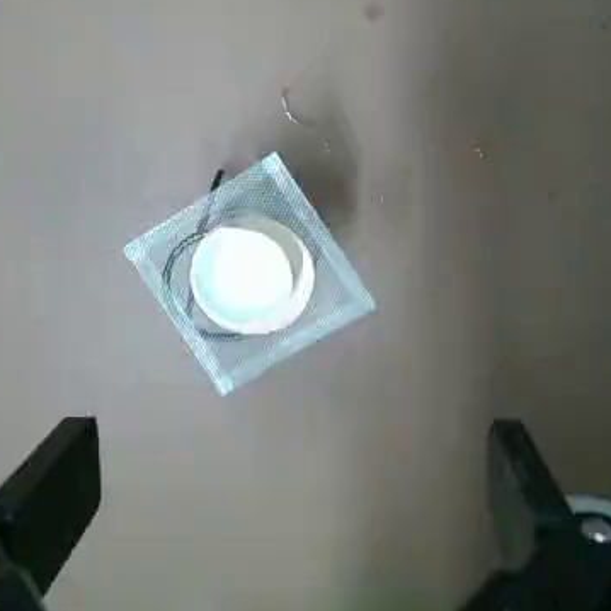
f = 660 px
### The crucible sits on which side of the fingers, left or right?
Going by the photo, left.

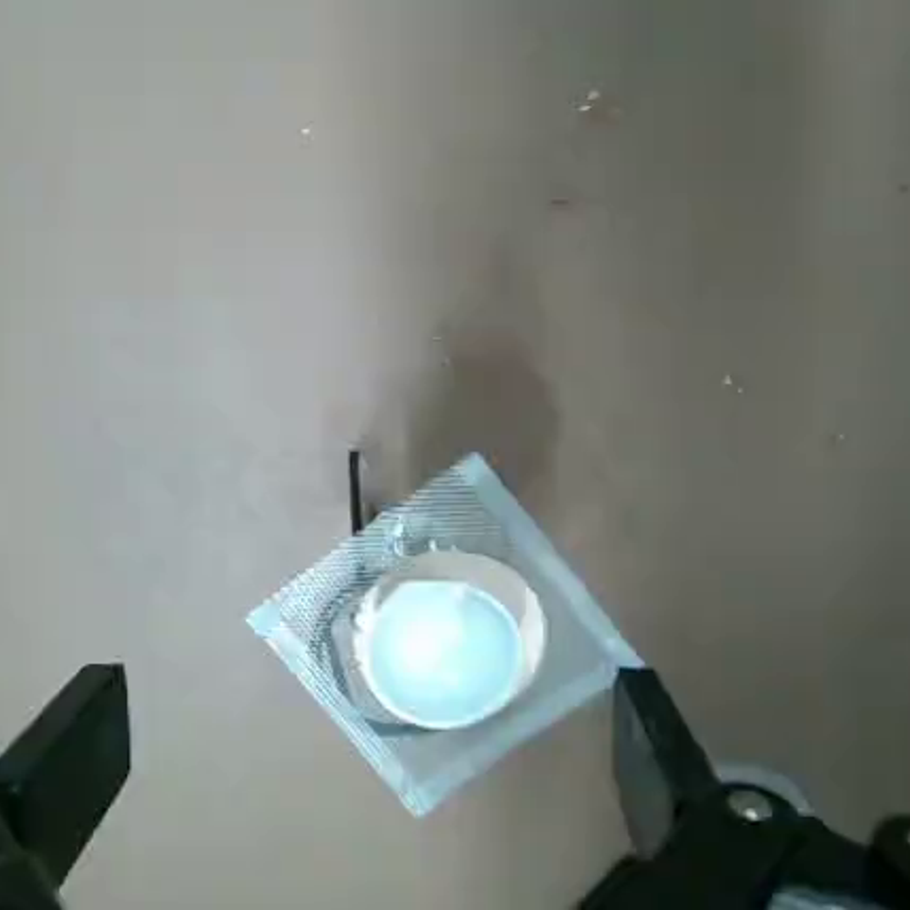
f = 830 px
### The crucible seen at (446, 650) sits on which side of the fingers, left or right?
Going by the photo, right.

